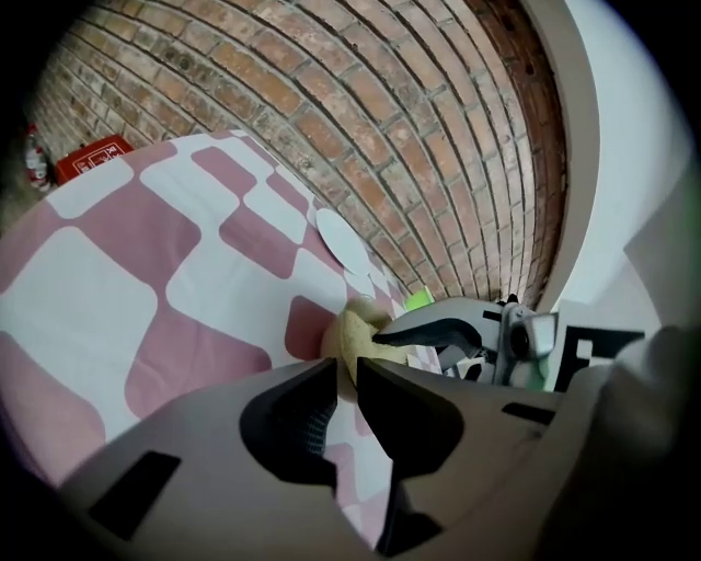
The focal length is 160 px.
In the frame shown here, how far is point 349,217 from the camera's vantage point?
394mm

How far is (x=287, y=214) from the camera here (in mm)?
223

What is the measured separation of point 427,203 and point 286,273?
1.233 ft

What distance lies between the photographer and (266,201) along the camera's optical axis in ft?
0.646

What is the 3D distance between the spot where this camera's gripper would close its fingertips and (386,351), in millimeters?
58

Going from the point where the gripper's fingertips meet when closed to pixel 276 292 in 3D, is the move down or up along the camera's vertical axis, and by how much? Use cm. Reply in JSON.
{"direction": "up", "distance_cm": 4.1}

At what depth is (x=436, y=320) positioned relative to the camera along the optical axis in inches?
5.16

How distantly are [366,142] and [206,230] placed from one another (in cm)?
32.0

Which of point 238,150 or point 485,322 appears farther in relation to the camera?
point 238,150

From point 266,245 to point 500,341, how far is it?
22.8 centimetres

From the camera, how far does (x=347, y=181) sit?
0.330 m

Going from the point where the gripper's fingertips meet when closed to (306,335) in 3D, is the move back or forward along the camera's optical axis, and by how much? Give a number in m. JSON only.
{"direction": "forward", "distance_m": 0.042}

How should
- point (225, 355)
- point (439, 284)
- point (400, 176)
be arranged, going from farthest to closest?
point (439, 284), point (400, 176), point (225, 355)

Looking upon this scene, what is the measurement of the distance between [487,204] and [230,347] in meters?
0.597

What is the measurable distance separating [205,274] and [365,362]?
130mm

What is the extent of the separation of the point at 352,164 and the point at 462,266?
50.2cm

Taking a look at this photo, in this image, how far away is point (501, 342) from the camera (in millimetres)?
93

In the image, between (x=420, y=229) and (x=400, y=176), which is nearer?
(x=400, y=176)

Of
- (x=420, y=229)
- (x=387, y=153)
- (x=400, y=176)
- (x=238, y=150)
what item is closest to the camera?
(x=238, y=150)

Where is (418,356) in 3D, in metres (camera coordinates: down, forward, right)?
(0.196, 0.378, 0.171)

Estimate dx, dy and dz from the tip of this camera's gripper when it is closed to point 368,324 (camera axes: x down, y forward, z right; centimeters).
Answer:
(-0.7, 5.2, 1.0)

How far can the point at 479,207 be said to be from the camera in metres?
0.373

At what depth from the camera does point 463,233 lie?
436 mm

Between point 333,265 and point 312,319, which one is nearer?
point 312,319

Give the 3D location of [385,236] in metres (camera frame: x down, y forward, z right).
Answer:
(-0.117, 0.437, 0.093)

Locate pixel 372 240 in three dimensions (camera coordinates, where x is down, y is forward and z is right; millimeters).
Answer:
(-106, 446, 61)

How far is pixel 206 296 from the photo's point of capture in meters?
0.095
